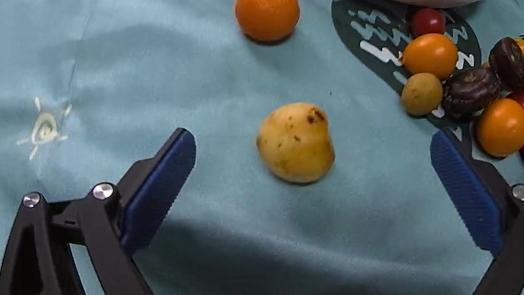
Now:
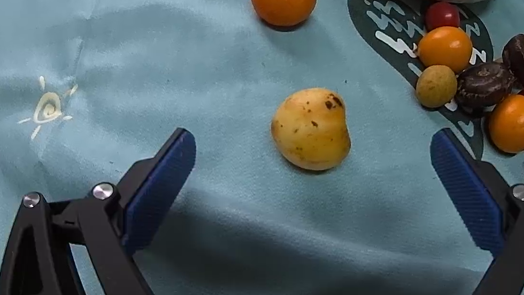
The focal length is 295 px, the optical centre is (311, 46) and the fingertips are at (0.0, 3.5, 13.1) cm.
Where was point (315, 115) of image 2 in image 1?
[297, 130]
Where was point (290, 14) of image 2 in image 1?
[273, 29]
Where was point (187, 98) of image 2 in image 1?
[177, 114]
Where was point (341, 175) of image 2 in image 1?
[327, 186]
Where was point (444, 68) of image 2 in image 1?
[428, 76]
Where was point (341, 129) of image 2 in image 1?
[323, 142]
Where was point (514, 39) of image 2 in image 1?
[500, 42]
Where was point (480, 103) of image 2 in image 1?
[467, 108]
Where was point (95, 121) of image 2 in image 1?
[89, 140]
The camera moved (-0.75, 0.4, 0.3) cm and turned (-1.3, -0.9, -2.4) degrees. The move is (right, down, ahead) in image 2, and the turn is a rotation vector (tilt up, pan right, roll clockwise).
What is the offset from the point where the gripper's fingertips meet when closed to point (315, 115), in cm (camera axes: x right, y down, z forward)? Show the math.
In image 1: (297, 130)
Lens distortion: small
With the camera's turn undone = (297, 130) rotated by (1.3, 0.9, 2.4) degrees = (298, 122)
Shift in x = 298 - 315 = -17 px
Pixels from centre = 298 - 311 = -13 px
Depth = (focal length · move right - pixels from centre · move ahead) / shift = (295 · (-0.75) - (-13) · 0.3) / (-17) = (-221.25 - (-3.9)) / (-17) = -217.35 / (-17) = 12.8 cm
Right of the camera = (x - centre x) · depth / focal length = (315 - 311) · 12.8 / 295 = 0.2 cm
Down from the camera = (y - centre y) · depth / focal length = (115 - 46) · 12.8 / 295 = 3.0 cm
Offset = (right, down, depth) - fingertips = (0.2, 3.0, 12.8) - (0.0, 3.5, 13.1) = (0.2, -0.5, -0.3) cm
Between the fingers? yes
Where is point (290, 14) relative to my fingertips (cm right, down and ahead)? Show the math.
In image 1: (273, 29)
Lens distortion: small
With the camera's turn undone = (273, 29) rotated by (1.3, 0.9, 2.4) degrees = (279, 21)
Shift in x = 279 - 290 = -11 px
Pixels from centre = 279 - 311 = -32 px
Depth = (focal length · move right - pixels from centre · move ahead) / shift = (295 · (-0.75) - (-32) · 0.3) / (-11) = (-221.25 - (-9.6)) / (-11) = -211.65 / (-11) = 19.2 cm
Right of the camera = (x - centre x) · depth / focal length = (290 - 311) · 19.2 / 295 = -1.4 cm
Down from the camera = (y - centre y) · depth / focal length = (14 - 46) · 19.2 / 295 = -2.1 cm
Offset = (right, down, depth) - fingertips = (-1.4, -2.1, 19.2) - (0.0, 3.5, 13.1) = (-1.4, -5.6, 6.1) cm
Between the fingers? no
